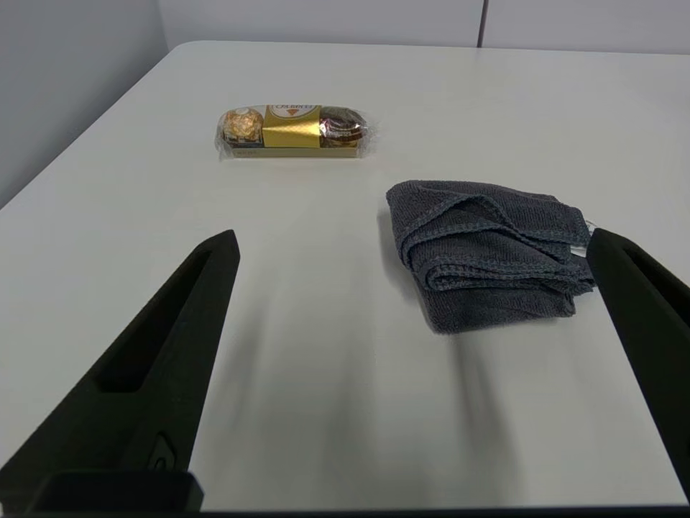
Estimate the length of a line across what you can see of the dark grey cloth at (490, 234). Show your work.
Physical size ≈ 7.6 cm
Edge pixels: (483, 184), (504, 323)
Apparent size = sqrt((504 - 483)^2 + (323 - 184)^2) = 141 px
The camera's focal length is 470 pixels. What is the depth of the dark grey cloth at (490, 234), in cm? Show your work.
Depth = focal length * physical size / apparent size = 470 * 7.6 / 141 = 25.3 cm
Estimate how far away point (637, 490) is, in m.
0.181
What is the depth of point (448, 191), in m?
0.252
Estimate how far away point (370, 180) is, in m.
0.347
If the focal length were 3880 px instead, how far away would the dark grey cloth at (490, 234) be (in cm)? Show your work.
Depth = focal length * physical size / apparent size = 3880 * 7.6 / 141 = 209.1 cm
